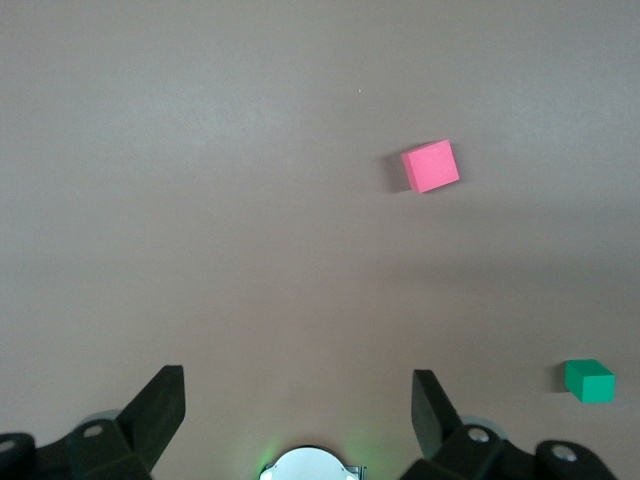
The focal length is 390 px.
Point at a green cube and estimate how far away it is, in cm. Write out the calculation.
Location: (590, 380)
Opposite edges: (590, 359), (590, 402)
Size in the image = 402 - 359 = 43 px
Real size ≈ 7.2 cm
Depth = focal length * real size / size in the image = 390 * 7.2 / 43 = 65.3 cm
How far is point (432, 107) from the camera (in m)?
0.584
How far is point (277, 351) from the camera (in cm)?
68.6
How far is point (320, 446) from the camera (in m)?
0.727
